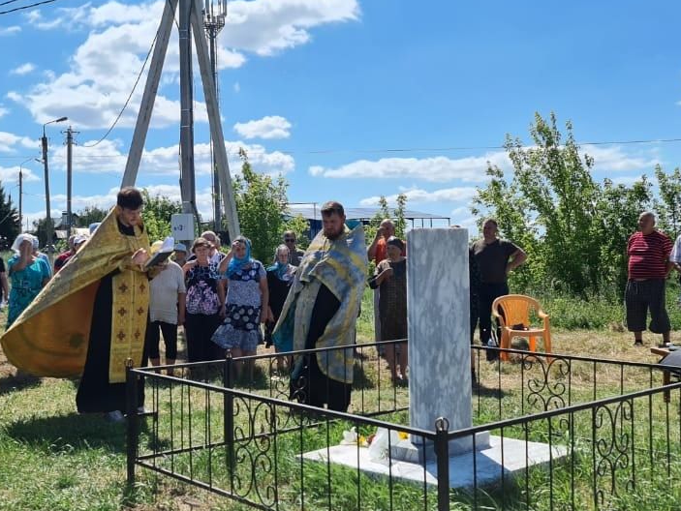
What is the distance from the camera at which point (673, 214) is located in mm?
18117

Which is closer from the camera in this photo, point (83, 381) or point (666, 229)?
point (83, 381)

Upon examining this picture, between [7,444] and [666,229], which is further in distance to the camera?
[666,229]

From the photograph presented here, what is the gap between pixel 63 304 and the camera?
7306 millimetres

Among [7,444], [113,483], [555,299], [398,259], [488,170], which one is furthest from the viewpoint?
[488,170]

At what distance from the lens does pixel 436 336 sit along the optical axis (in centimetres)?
540

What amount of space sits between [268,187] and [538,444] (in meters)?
26.4

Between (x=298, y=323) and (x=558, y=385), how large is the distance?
2114 millimetres

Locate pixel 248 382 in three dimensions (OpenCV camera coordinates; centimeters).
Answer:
(-91, 126, 875)

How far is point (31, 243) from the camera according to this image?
33.8ft

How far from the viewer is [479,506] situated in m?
4.71

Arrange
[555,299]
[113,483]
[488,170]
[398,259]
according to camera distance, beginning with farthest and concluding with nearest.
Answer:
[488,170] > [555,299] > [398,259] > [113,483]

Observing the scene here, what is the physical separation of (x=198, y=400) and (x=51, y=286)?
6.50 ft

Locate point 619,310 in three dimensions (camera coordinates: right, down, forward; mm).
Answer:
(4624, 909, 15377)

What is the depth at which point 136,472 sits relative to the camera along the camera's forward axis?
5.29 meters

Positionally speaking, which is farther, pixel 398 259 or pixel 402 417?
pixel 398 259

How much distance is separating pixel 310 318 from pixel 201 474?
1955 millimetres

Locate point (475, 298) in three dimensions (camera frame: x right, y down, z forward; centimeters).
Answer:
(155, 50, 1058)

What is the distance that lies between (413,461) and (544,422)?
1789mm

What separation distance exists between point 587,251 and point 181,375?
10.5 meters

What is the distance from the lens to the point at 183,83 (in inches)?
657

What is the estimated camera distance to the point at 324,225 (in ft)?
22.7

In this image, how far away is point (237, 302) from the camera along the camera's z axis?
9.37 meters
